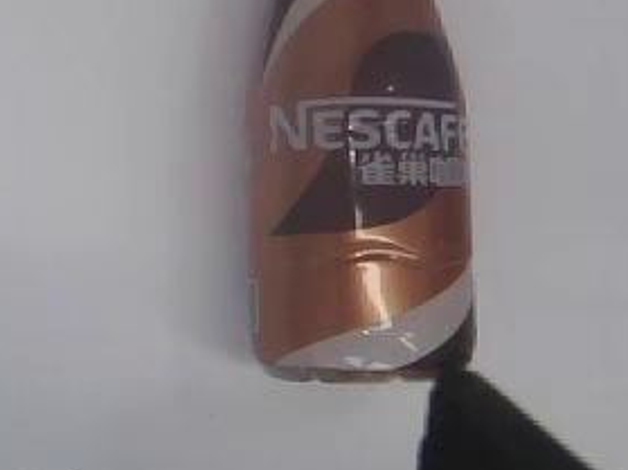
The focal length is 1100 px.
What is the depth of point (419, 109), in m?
0.271
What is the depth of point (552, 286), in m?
0.333
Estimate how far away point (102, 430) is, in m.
0.307
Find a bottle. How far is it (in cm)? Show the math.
Pixel: (363, 288)
Edge pixels: (259, 70), (450, 62)
Span in pixels = √((450 − 259)² + (70 − 62)²) = 191 px
Physical span ≈ 4.8 cm
Depth = focal length × physical span / span in pixels = 1100 × 4.8 / 191 = 27.6 cm
